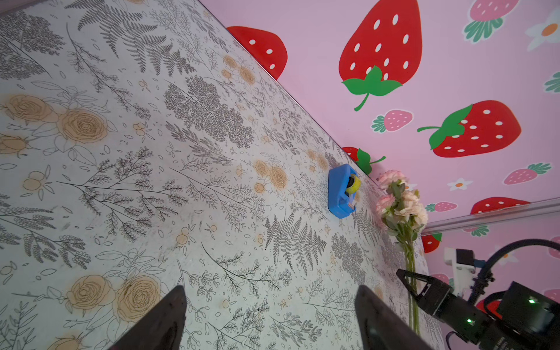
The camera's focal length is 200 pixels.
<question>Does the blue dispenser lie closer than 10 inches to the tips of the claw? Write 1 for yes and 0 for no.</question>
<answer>0</answer>
